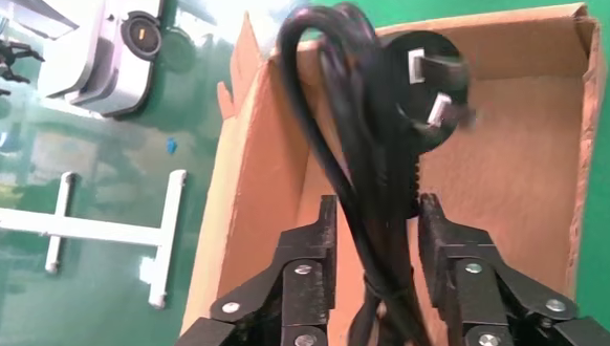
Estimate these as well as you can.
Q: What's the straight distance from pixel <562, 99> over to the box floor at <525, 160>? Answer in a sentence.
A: The estimated distance from the box floor at <525, 160> to pixel <562, 99> is 33 millimeters.
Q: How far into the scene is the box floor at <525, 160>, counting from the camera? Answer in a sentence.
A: In camera coordinates, the box floor at <525, 160> has a depth of 211 millimeters.
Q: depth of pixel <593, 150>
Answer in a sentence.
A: In this image, the depth of pixel <593, 150> is roughly 192 millimeters.
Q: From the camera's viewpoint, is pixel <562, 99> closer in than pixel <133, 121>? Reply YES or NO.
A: YES
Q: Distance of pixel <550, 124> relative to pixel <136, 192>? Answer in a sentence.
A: The direct distance between pixel <136, 192> and pixel <550, 124> works out to 1683 millimeters.
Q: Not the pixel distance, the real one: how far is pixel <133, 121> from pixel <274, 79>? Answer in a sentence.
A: Taking depth into account, pixel <133, 121> and pixel <274, 79> are 1671 millimeters apart.
